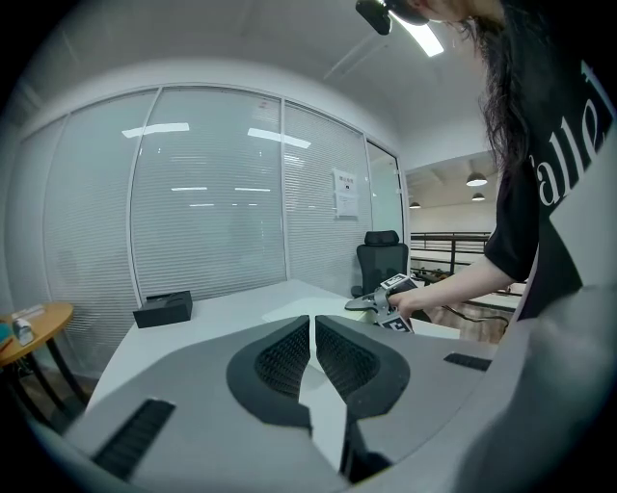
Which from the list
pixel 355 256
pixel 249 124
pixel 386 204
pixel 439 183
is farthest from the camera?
pixel 439 183

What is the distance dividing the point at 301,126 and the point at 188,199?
43.33 inches

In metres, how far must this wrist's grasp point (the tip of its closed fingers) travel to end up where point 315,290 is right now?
0.766

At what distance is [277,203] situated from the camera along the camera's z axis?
3.392 feet

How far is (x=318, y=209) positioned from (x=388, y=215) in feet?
3.918

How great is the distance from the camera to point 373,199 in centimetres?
164.8

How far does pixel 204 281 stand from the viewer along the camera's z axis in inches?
31.55

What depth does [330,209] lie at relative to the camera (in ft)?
4.215

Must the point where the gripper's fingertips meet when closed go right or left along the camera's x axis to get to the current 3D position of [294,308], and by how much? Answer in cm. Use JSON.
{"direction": "left", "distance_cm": 5.9}

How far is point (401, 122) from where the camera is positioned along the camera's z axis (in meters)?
1.851

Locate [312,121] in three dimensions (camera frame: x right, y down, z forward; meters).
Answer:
(0.036, -1.201, 1.146)

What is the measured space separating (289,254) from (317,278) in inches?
13.63

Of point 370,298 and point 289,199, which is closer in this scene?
point 370,298

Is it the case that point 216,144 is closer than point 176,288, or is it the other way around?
point 176,288

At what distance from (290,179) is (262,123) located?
1.727ft

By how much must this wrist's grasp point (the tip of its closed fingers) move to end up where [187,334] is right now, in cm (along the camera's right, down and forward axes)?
(-44.7, 26.7, 27.6)

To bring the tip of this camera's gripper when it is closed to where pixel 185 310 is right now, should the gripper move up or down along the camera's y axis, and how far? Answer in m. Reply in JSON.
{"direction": "down", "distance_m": 0.216}

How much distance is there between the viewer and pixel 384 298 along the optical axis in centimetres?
29.8

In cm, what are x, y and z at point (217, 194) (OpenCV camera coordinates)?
(-59.4, -34.0, 82.3)

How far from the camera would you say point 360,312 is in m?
0.354

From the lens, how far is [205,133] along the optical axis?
72.9 centimetres

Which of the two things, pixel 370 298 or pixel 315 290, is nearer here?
pixel 370 298

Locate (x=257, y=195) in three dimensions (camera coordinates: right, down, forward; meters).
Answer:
(-0.360, -0.356, 0.962)

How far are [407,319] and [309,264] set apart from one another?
978 mm

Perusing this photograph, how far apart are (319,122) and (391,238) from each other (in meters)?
1.366

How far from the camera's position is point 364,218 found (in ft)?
5.039

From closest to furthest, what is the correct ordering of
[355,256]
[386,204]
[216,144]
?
[216,144] < [355,256] < [386,204]
